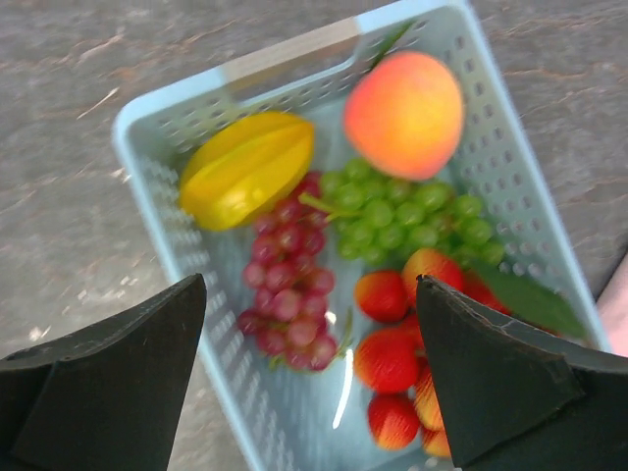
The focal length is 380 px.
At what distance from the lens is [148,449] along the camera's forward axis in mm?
99

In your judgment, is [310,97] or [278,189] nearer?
[278,189]

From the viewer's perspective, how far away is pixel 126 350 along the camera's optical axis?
87 millimetres

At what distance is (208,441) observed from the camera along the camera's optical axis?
27.8 cm

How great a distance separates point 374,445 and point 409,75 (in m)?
0.257

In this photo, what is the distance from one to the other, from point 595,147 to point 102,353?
0.370m

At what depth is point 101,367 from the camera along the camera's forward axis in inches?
3.04

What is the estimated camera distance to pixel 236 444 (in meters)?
0.279

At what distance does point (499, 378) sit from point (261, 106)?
8.20 inches

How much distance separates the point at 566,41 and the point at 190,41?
300 mm

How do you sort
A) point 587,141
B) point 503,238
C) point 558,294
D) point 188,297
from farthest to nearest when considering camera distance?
point 587,141 → point 503,238 → point 558,294 → point 188,297

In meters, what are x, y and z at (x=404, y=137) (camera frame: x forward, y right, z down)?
(0.220, 0.052, -0.057)

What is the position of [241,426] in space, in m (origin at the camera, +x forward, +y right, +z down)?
(0.198, -0.037, 0.099)

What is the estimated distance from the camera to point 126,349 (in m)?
0.087

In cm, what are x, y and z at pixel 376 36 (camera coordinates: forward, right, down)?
(21.8, 3.6, -11.5)

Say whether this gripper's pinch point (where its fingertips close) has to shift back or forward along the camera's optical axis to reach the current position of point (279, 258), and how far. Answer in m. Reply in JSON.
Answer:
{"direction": "forward", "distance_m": 0.099}

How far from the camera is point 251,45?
11.33 inches

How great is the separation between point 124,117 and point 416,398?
0.743 feet

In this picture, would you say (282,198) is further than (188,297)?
Yes

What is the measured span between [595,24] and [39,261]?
1.543ft

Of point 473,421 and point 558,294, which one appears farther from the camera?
point 558,294

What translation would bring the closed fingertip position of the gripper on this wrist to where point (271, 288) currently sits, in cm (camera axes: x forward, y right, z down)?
(9.4, -2.5, 1.6)

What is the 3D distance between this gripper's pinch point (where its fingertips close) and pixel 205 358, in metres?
0.086

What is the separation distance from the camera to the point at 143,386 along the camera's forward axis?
96mm

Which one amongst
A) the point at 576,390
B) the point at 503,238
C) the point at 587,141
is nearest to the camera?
the point at 576,390

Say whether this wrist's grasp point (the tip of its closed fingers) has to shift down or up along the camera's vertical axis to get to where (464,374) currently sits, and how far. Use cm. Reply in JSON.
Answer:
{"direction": "down", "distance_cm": 2.0}

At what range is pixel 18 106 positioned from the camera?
10.74 inches
